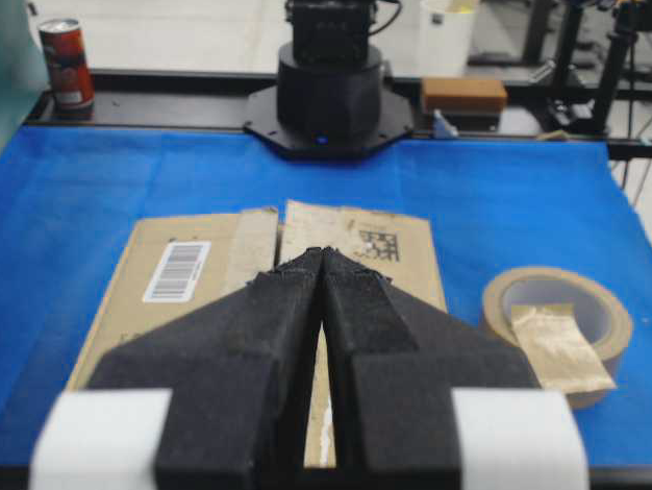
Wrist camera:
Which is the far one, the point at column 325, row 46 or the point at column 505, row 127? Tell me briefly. Farther: the point at column 505, row 127
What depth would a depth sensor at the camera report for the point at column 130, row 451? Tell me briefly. About 6.2cm.
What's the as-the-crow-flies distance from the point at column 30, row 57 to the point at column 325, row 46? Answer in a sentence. I'd say 43.6cm.
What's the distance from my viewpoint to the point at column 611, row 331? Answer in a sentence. It's 46.8cm away.
